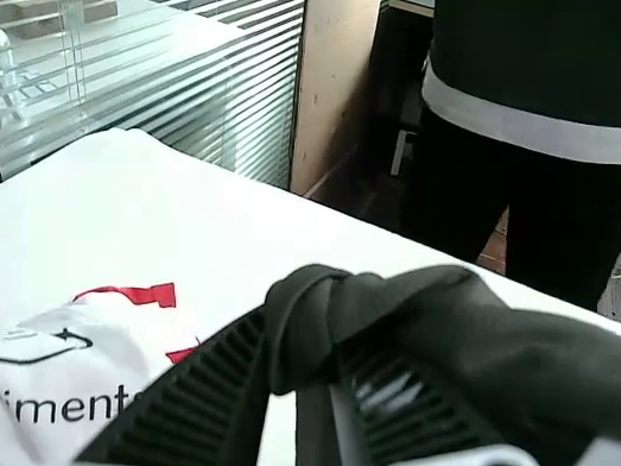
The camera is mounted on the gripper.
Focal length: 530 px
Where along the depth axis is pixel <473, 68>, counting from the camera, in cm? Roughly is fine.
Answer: 64
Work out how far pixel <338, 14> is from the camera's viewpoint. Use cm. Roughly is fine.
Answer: 149
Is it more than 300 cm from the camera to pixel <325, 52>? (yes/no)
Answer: no
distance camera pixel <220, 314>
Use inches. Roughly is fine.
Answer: 20
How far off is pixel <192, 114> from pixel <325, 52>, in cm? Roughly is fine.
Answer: 62
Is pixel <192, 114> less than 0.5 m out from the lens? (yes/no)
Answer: no
